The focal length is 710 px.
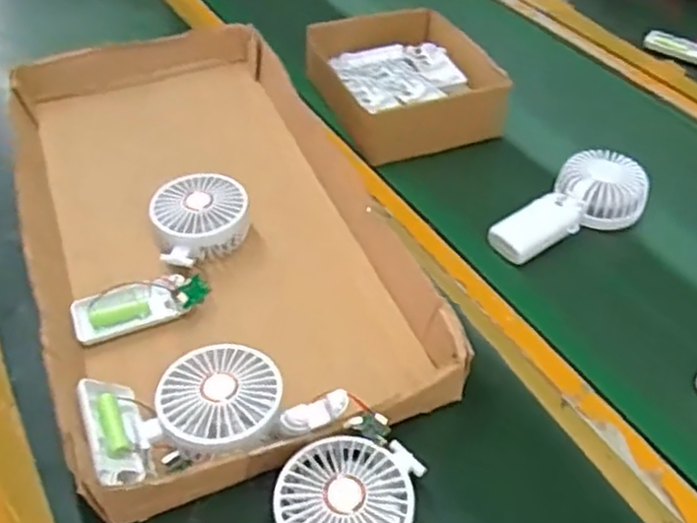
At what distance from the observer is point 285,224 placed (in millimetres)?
677

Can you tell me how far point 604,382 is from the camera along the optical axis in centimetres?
59.4

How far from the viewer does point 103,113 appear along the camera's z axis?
79.6cm

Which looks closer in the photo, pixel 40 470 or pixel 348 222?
pixel 40 470

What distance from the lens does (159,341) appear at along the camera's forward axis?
0.584m

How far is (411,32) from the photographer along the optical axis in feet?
3.005

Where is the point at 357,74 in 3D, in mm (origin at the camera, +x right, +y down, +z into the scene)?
(11, -224, 844)

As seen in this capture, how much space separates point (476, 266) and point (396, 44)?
369 millimetres

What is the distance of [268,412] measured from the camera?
488mm

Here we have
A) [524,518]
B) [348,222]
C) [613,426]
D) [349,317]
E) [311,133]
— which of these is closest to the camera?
[524,518]

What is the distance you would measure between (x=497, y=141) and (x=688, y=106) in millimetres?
268

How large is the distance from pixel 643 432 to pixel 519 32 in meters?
0.628

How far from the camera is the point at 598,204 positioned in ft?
2.265

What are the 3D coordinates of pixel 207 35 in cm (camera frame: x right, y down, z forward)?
(-17.4, -27.9, 87.2)

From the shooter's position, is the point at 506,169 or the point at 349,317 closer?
the point at 349,317

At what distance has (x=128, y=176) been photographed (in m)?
0.717

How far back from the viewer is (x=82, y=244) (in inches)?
25.96

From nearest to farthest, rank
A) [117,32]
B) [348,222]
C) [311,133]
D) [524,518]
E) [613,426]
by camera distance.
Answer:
[524,518]
[613,426]
[348,222]
[311,133]
[117,32]

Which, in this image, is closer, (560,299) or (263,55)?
(560,299)

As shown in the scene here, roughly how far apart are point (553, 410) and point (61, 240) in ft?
1.508

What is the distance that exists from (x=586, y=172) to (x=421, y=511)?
39.7 cm

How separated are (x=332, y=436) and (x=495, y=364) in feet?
0.517

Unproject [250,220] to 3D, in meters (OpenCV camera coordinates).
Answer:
(-0.093, -0.040, 0.675)
